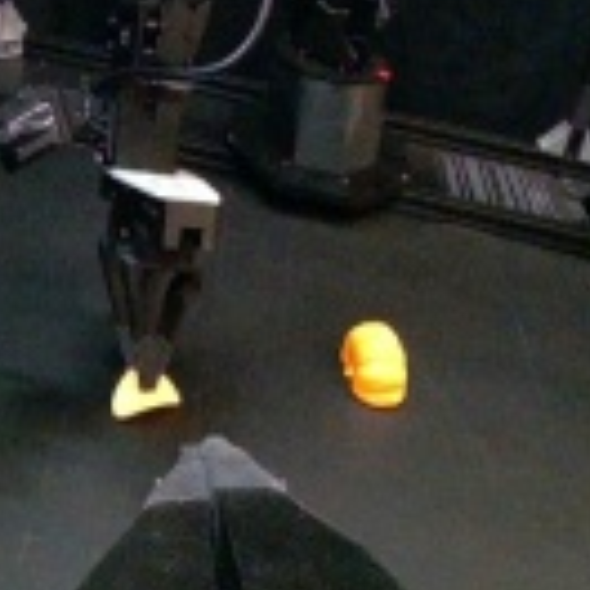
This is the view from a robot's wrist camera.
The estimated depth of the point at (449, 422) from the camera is 21.0 inches.
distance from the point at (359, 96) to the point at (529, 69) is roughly 15.1 inches
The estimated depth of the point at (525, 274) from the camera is 28.1 inches.
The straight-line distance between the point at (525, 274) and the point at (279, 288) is 9.8 inches.
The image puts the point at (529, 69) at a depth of 40.5 inches.
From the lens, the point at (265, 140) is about 31.6 inches away.
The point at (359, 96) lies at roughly 29.5 inches from the camera.
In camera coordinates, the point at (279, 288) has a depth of 24.6 inches.
